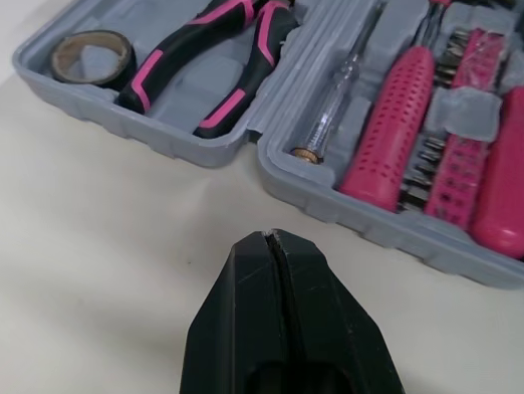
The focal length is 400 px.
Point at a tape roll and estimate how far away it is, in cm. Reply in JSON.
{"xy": [66, 53], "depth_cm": 20.0}
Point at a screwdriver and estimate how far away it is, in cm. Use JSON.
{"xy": [513, 191], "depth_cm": 15.5}
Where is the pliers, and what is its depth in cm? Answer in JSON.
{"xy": [232, 12], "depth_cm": 21.0}
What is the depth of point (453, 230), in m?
0.149
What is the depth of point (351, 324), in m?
0.065
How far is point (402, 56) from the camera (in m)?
0.202
